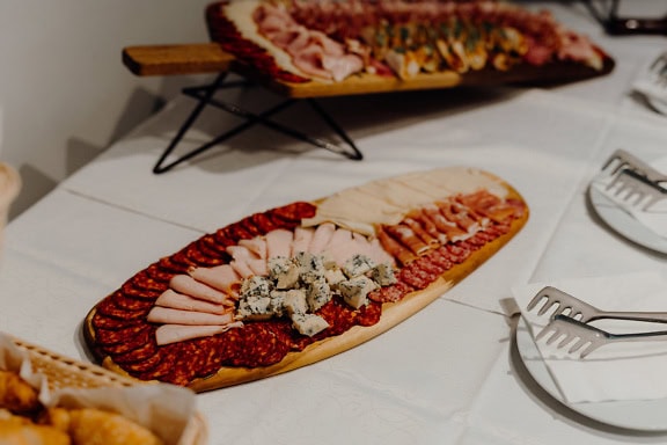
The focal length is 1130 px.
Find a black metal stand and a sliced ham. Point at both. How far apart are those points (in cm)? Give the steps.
Black metal stand: pixel (248, 123), depth ~ 144.5 cm
Sliced ham: pixel (189, 332), depth ~ 109.3 cm
Difference across the image ~ 23.5 cm
Depth difference = 144.5 - 109.3 = 35.2 cm
Straight-line distance = sqrt(difference across the image**2 + depth difference**2) = sqrt(23.5**2 + 35.2**2) = 42.3 cm
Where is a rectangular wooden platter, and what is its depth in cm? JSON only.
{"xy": [349, 85], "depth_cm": 137.8}
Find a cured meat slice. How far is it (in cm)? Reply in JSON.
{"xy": [187, 316], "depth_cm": 110.3}
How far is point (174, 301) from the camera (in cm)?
111.7
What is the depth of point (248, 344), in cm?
109.5
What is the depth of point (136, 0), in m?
1.526
